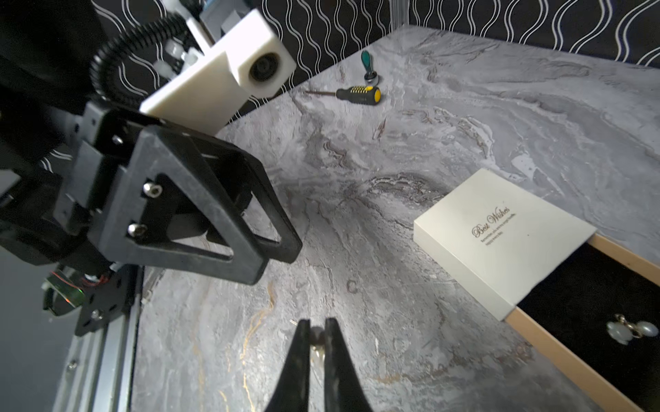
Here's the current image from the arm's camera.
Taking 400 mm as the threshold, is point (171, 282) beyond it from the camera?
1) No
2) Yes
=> 1
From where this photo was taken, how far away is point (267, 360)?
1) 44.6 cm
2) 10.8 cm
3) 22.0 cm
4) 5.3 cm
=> 3
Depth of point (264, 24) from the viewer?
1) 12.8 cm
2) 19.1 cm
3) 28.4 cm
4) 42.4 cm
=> 1
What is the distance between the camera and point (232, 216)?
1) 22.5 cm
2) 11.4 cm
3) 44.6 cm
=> 2
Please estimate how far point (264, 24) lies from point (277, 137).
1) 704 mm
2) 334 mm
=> 2
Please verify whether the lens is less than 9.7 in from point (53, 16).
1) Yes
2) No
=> 1
